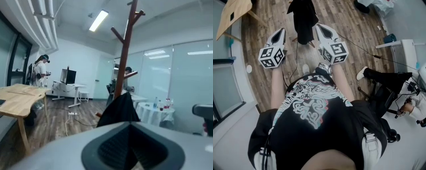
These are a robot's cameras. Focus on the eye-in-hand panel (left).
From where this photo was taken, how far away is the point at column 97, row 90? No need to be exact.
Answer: 456 centimetres
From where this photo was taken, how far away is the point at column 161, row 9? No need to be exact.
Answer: 173 centimetres
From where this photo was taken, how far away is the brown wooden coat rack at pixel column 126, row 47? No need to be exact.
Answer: 39 centimetres
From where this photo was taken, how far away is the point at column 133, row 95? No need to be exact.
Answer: 277 centimetres
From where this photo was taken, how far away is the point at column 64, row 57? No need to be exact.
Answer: 375 centimetres
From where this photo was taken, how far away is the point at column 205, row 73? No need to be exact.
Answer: 109 centimetres
